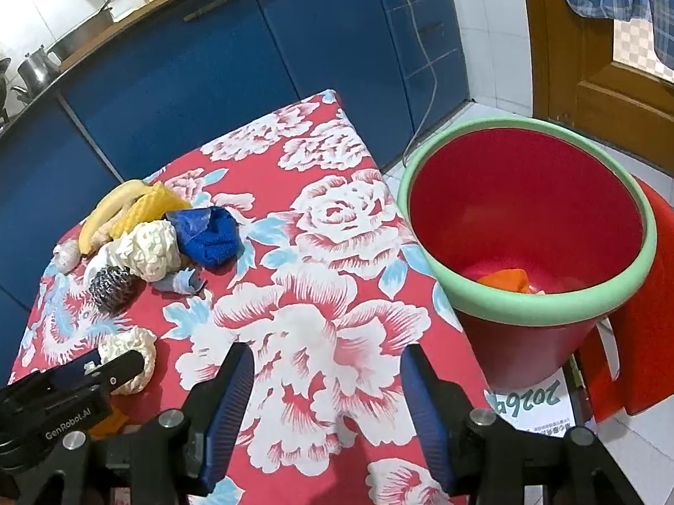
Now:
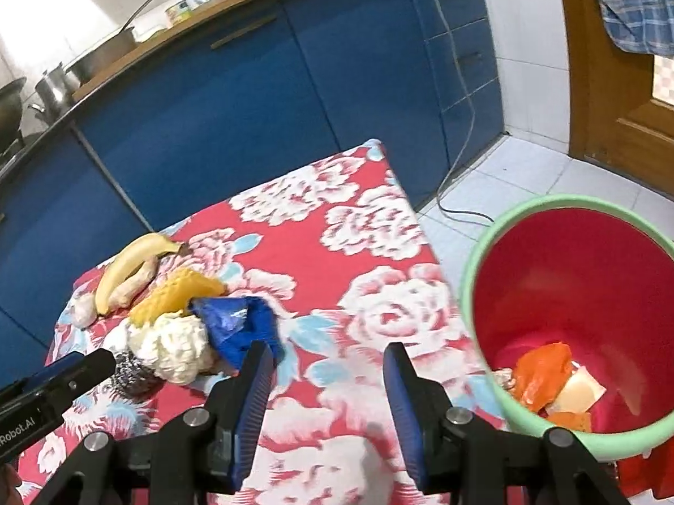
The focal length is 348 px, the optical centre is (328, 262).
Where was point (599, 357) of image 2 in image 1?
[554, 278]
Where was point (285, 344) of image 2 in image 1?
[244, 242]
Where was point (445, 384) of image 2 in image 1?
[381, 254]
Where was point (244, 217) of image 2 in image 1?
[213, 158]
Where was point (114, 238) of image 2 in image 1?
[94, 197]
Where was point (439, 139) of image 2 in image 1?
[403, 104]
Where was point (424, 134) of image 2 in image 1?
[388, 99]
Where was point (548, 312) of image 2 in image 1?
[499, 235]
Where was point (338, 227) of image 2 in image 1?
[292, 153]
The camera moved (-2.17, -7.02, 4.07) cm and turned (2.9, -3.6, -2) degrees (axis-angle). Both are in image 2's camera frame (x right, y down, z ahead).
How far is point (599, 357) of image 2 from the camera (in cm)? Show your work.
Same point in image 1: (554, 278)
Lens distortion: too large to triangulate
Estimated depth ≈ 35.3 cm
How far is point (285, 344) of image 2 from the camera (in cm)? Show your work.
Same point in image 1: (244, 242)
Lens distortion: small
Corrected for the turn = (244, 242) rotated by (-2.9, 3.6, 2) degrees = (267, 257)
Shift in y = 257 - 344 = -87 px
Pixels from centre = 257 - 262 = -5 px
Depth = (focal length × move down - pixels from centre × move ahead) / shift = (348 × (-7.02) - (-5) × 4.07) / (-87) = (-2442.96 - (-20.35)) / (-87) = -2422.61 / (-87) = 27.8 cm
